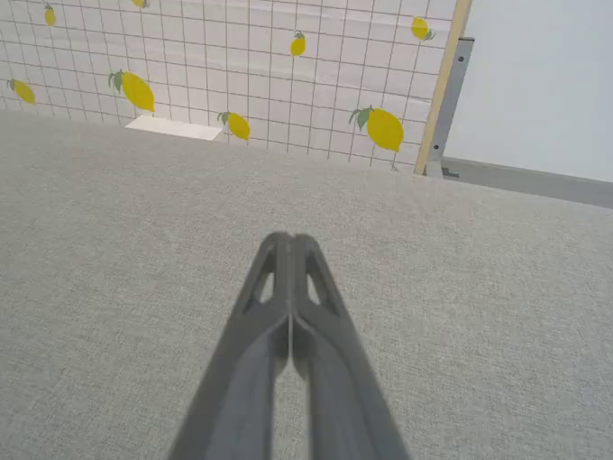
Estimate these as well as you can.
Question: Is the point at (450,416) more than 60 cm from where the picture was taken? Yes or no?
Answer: no

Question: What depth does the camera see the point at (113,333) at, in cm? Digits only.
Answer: 27.2

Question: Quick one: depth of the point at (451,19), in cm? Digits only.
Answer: 79.7

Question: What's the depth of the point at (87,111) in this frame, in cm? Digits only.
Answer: 108.3

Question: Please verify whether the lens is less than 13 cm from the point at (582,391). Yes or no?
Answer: no

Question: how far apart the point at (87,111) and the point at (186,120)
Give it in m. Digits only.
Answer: 0.277

